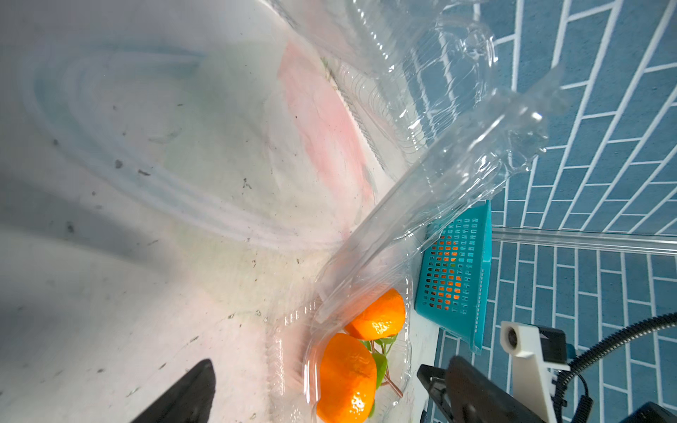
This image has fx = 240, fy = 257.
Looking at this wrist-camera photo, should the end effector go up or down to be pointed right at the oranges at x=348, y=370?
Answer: down
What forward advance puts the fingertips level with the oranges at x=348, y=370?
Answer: roughly 52 mm
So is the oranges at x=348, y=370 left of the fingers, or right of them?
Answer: right
